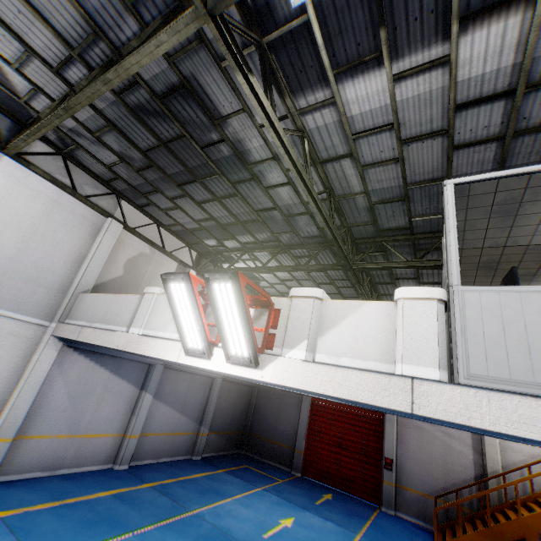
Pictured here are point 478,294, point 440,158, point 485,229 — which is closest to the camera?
point 478,294

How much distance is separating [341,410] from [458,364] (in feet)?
43.0

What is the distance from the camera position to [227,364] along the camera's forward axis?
4605 mm

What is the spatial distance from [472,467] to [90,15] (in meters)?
18.4

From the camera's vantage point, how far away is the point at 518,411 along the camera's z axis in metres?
2.71

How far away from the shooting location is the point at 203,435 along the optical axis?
1312 cm

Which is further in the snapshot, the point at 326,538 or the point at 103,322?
the point at 326,538

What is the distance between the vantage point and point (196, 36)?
493 centimetres

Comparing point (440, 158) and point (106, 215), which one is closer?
point (440, 158)

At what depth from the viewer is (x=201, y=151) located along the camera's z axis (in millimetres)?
7363

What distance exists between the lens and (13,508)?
6.26 metres

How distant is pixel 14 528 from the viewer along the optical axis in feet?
18.5

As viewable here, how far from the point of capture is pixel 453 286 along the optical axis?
3.50 metres

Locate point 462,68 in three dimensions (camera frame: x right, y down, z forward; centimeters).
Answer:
(322, -337, 453)

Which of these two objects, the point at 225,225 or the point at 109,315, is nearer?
the point at 109,315

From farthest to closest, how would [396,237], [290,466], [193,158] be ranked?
[290,466]
[396,237]
[193,158]

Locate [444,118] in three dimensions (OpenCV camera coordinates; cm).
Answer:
(342, -298, 532)

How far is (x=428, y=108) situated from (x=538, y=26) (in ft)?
5.26

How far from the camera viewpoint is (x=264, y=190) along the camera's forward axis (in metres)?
8.27

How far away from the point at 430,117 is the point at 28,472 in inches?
533

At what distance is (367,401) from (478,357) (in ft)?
4.47

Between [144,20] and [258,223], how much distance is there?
6.23 meters

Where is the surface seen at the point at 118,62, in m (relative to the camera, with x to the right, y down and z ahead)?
(-2.88, -3.95, 5.13)
